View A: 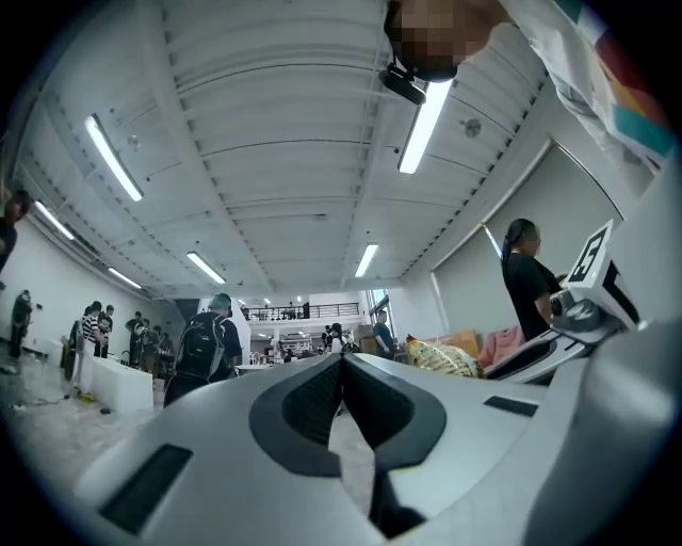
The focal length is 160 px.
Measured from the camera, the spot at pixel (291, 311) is 488 centimetres away.
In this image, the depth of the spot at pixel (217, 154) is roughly 123 centimetres.
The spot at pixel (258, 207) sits 199 centimetres from the camera.
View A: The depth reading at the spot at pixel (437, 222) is 265 centimetres.
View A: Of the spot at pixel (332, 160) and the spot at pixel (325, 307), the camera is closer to the spot at pixel (332, 160).
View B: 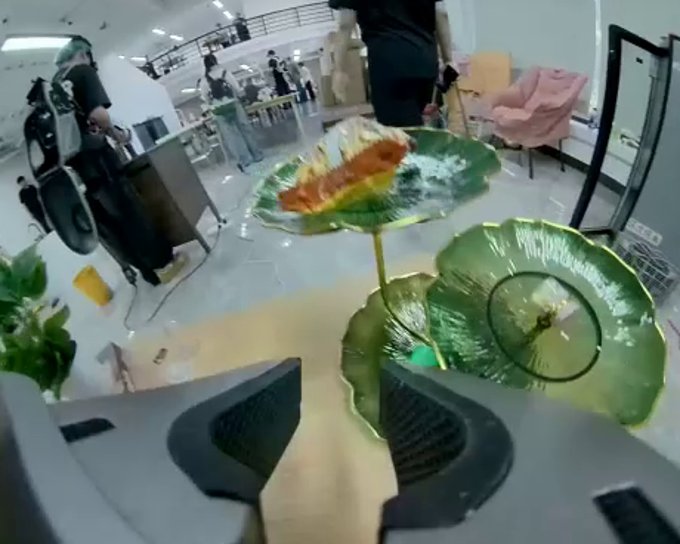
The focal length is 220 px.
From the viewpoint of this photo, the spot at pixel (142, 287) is 132 centimetres away.
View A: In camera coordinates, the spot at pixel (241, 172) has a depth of 149 centimetres.
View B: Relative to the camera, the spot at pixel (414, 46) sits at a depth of 62 centimetres.
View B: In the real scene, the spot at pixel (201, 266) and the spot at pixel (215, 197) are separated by 121 centimetres, point to point.
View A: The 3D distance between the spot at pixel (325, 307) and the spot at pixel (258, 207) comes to 364 centimetres.
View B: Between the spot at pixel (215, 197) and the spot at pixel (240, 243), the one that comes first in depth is the spot at pixel (240, 243).
